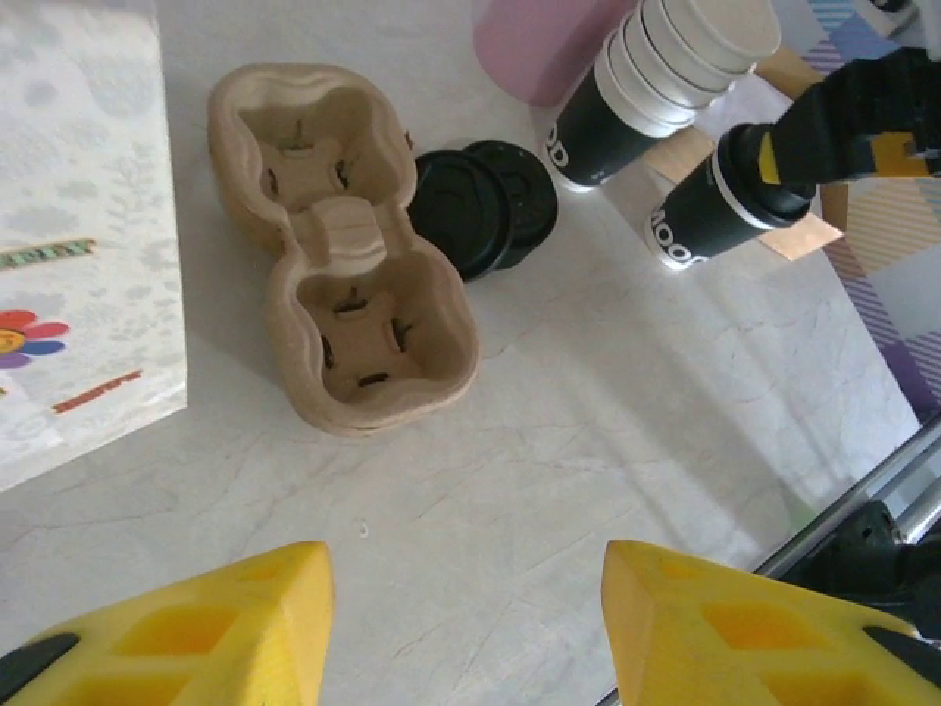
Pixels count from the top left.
> How far must the arm move sideways so the gripper is aligned with the brown two-well pulp carrier at (346, 250)? A rough figure will do.
Left: 0.06 metres.
> How far is the fingertip position from the dark-walled cup at (702, 221)? A rough figure will do.
About 0.44 metres.
> By how much should the gripper move forward to bring its tips level with the brown two-well pulp carrier at (346, 250)? A rough figure will do.
About 0.24 metres.
